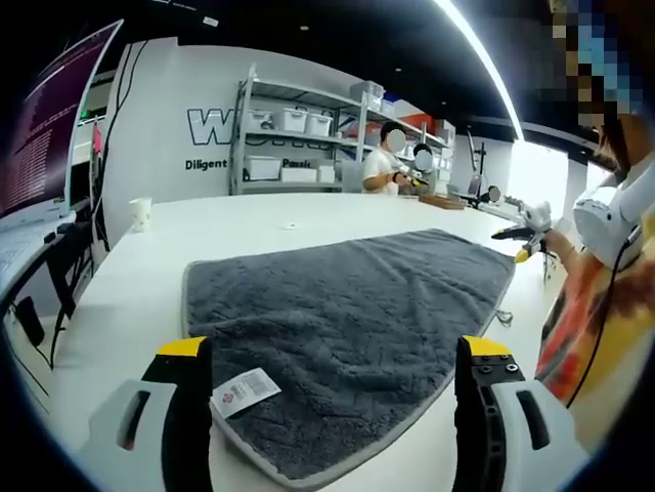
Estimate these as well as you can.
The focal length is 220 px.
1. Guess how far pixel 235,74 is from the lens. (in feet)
6.2 feet, roughly.
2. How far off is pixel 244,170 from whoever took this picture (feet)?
The depth is 7.3 feet.
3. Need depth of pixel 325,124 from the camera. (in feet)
7.4 feet, roughly.
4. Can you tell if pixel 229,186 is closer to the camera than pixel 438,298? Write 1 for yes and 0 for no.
0
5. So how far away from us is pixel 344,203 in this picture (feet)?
About 3.3 feet from the camera.
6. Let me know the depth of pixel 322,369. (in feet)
About 0.5 feet from the camera.
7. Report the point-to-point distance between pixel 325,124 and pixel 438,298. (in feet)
roughly 8.1 feet
